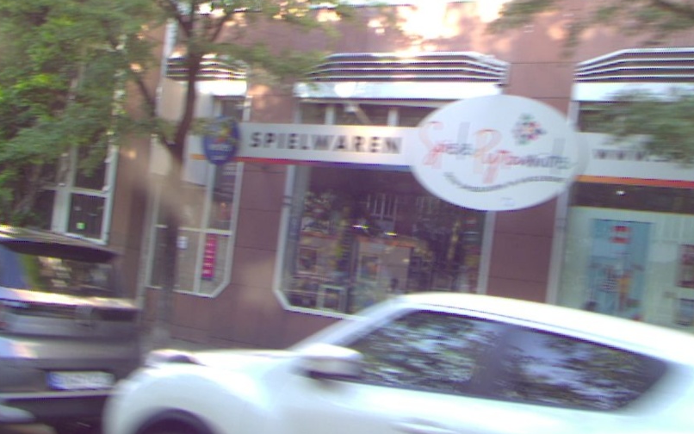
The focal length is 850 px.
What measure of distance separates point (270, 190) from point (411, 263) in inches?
259

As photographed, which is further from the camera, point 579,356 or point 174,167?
point 174,167

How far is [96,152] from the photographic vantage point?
1360 cm

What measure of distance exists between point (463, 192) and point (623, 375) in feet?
27.7

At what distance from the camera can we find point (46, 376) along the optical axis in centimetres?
570

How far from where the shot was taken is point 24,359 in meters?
5.54

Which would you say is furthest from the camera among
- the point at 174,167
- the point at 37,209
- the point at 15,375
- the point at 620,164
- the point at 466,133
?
the point at 37,209

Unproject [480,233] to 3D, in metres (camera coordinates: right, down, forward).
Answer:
(2.17, 0.27, 13.66)

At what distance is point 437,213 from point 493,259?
620 centimetres

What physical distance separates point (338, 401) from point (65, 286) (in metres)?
2.68

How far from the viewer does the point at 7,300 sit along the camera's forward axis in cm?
547

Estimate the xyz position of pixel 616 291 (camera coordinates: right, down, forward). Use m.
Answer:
(3.99, 1.06, 12.43)

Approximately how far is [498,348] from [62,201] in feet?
44.6

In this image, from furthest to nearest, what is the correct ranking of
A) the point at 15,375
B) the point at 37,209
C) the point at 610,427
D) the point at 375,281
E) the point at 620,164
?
the point at 37,209
the point at 375,281
the point at 620,164
the point at 15,375
the point at 610,427

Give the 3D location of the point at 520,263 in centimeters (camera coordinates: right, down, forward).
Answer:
(266, 68, 1295)

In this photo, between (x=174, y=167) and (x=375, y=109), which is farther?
(x=375, y=109)

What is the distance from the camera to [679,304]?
1197 centimetres

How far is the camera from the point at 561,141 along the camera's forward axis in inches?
446

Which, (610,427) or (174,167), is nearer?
(610,427)

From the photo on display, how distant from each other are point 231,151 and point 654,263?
6.85 meters

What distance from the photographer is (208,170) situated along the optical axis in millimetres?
16203

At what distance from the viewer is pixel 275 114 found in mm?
15574

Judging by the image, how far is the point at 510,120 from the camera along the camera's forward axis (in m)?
11.7
